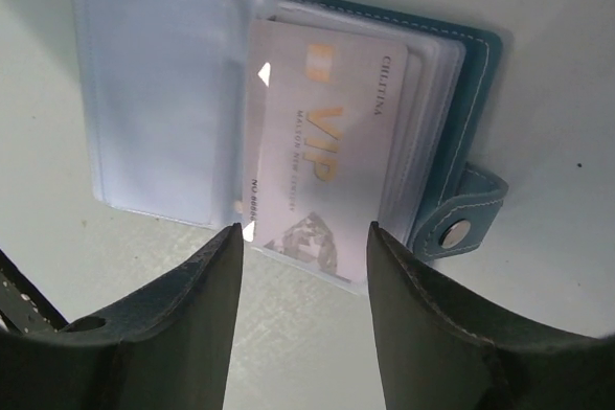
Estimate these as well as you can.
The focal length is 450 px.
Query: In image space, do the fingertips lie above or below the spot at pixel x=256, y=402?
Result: In the photo, the fingertips are above the spot at pixel x=256, y=402.
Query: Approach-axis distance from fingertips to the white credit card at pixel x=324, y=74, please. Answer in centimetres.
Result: Counting only the direction the gripper points, the white credit card at pixel x=324, y=74 is ahead of the jaw tips by 3 centimeters.
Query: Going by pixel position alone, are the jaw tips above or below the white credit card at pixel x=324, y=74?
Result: The jaw tips appear below the white credit card at pixel x=324, y=74 in the image.
